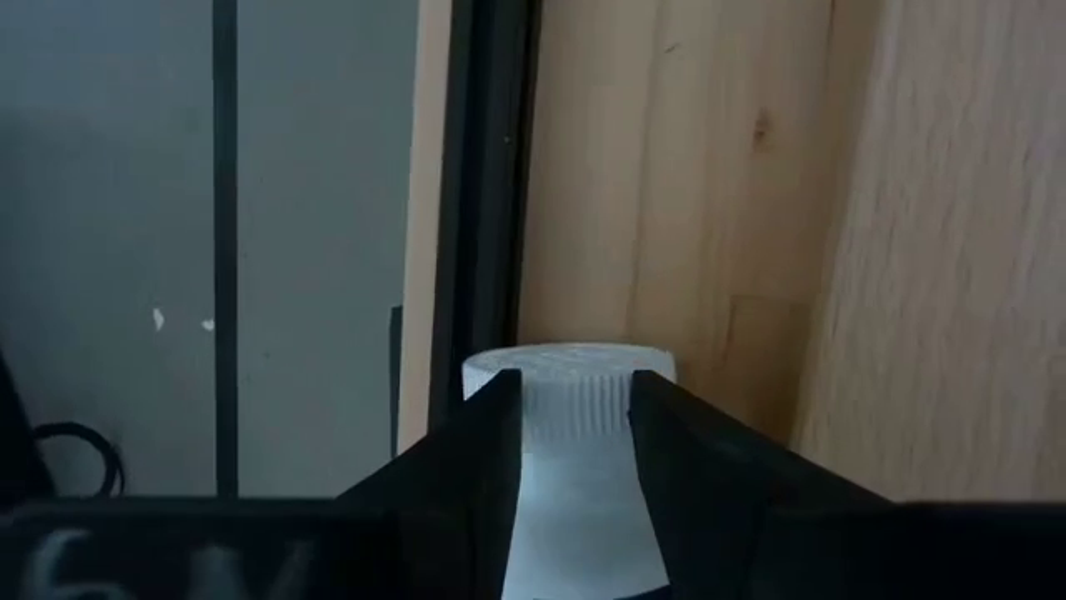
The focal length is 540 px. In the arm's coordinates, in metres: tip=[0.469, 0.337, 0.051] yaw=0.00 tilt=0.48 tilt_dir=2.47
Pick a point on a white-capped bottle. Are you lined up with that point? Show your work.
White-capped bottle: pixel (567, 419)
Where the gripper would land: (586, 399)
Error right in the picture ≈ -0.003 m
Error up in the picture ≈ -0.004 m
Picture right, in the arm's axes = (cos(yaw), sin(yaw)) = (cos(0.00), sin(0.00)) = (1.000, 0.000)
Picture up, in the arm's axes = (-sin(yaw), cos(yaw)) = (0.000, 1.000)
Move = error right × picture right + error up × picture up = -0.003 × (1.000, 0.000) + (-0.004) × (0.000, 1.000) = (-0.003, -0.004) m
New position = tip + move = (0.469, 0.337) + (-0.003, -0.004) = (0.466, 0.333) m
Distance to move = √((-0.003)² + (-0.004)²) = 0.005 m
Lined up (within 0.02 m)? 0.005 < 0.02, so yes
